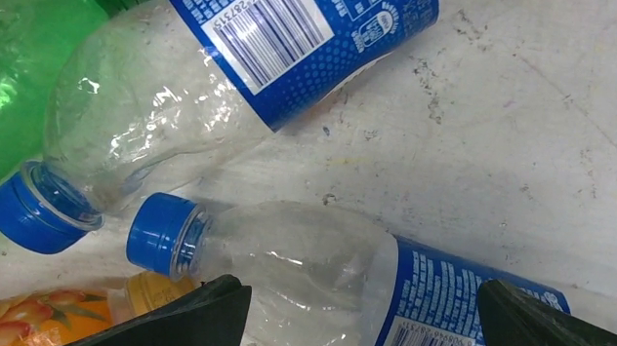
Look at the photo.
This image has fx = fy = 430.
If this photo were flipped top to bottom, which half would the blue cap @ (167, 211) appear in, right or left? left
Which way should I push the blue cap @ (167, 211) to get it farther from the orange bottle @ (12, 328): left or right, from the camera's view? right
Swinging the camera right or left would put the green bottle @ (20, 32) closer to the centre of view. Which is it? left
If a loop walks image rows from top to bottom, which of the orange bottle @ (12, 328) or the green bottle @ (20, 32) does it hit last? the orange bottle
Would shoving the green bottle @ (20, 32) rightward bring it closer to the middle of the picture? yes
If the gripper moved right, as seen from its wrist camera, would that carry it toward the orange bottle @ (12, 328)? no
